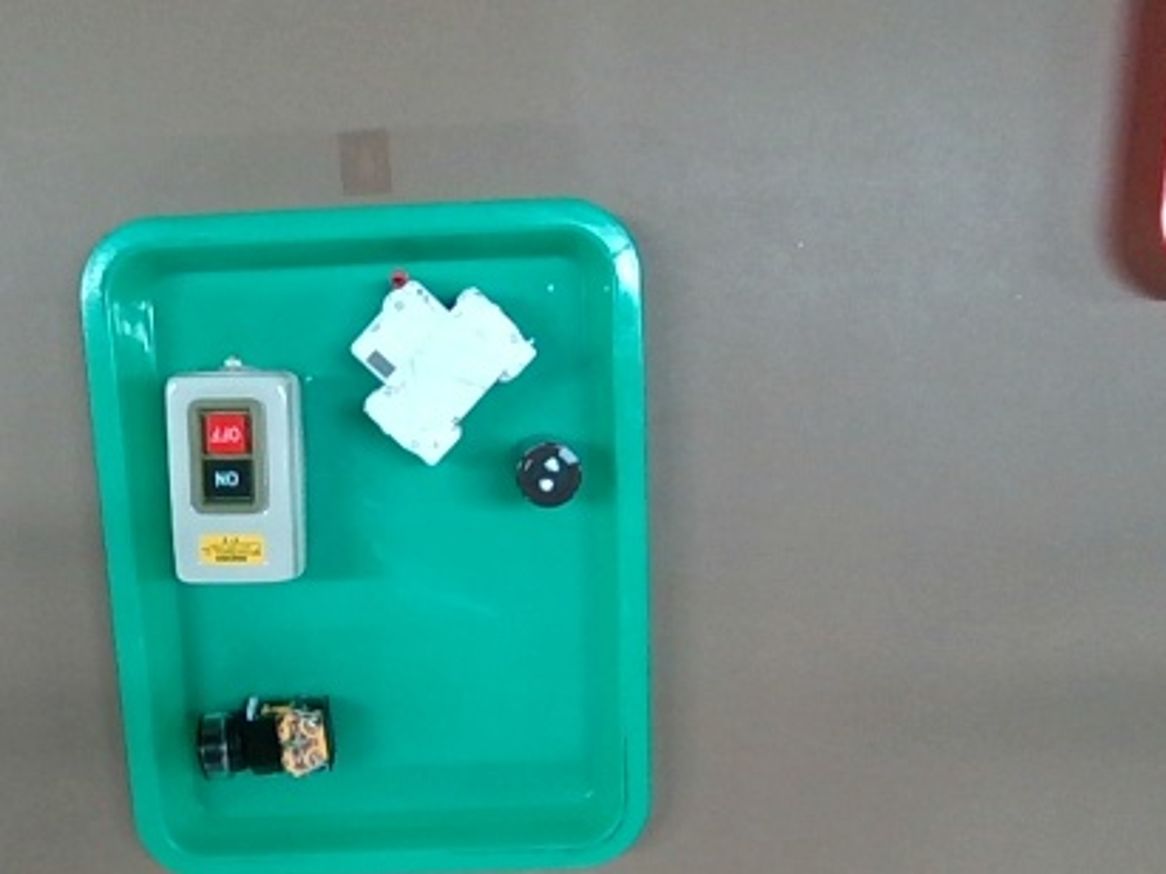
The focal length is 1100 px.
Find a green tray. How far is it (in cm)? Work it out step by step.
Location: (469, 622)
Opposite edges: (358, 207), (383, 871)
Size in pixels = √((383 − 358)² + (871 − 207)²) = 664 px
Physical size ≈ 33.1 cm
Distance from the camera = focal length × physical size ÷ size in pixels = 1100 × 33.1 ÷ 664 = 54.8 cm
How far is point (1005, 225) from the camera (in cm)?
53.2
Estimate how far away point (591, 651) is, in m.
0.570
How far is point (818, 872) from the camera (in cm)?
59.7
